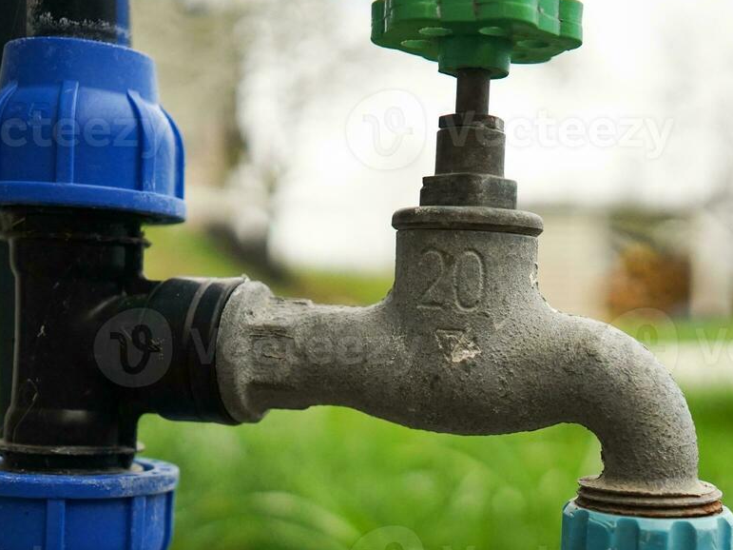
Going straight from the faucet spout at pixel (x=501, y=382) to pixel (x=211, y=330) covers 6.9 cm.
The depth of the outdoor water faucet at pixel (x=302, y=346) is 30.7 cm.
The 3D distance between pixel (x=366, y=331) and the outdoor water faucet at pixel (x=302, y=346) comes to 1.6 cm.
Along the camera's viewing axis, the green valve handle is 28.4 cm out.
The estimated depth of the faucet spout at pixel (x=501, y=382) from the camera is 30.1 cm.
